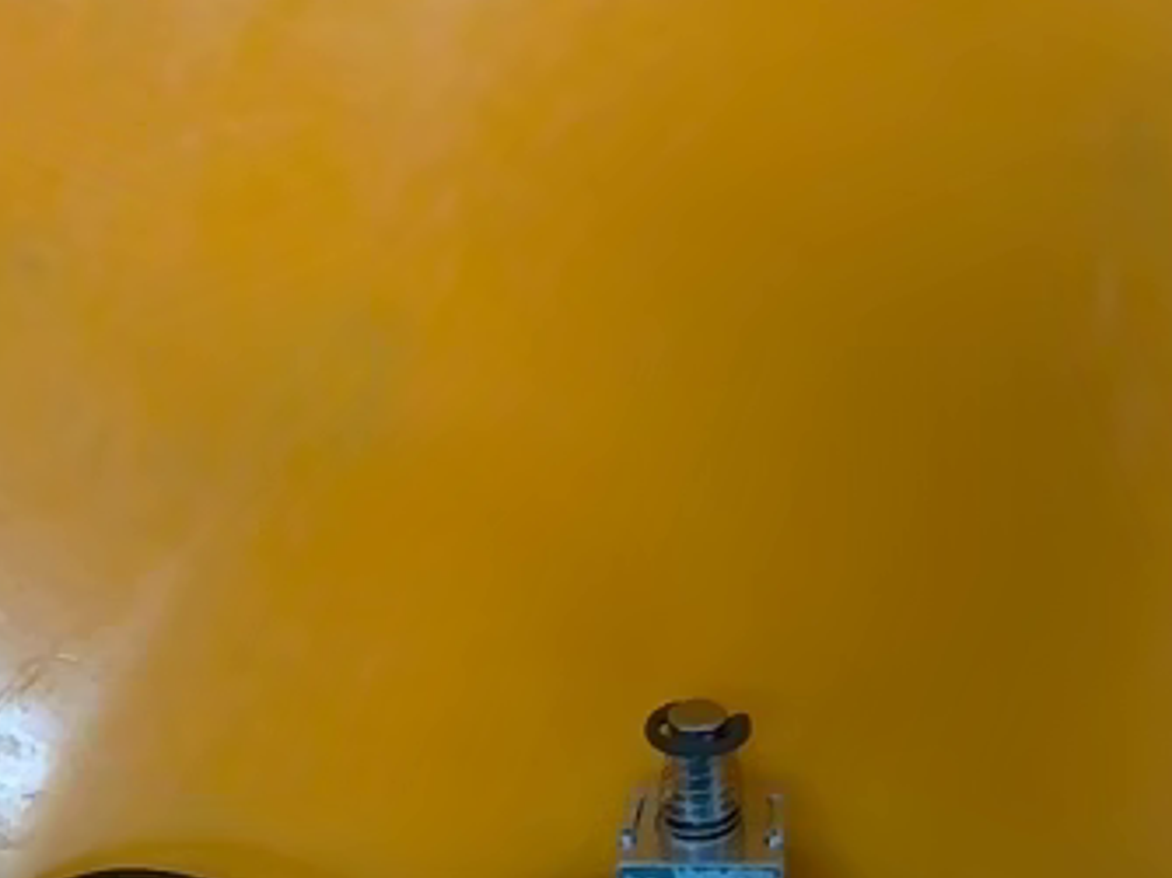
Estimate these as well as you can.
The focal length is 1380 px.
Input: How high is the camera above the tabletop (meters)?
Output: approximately 0.088 metres
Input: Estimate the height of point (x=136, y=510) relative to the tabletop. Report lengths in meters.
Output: approximately 0.000 metres
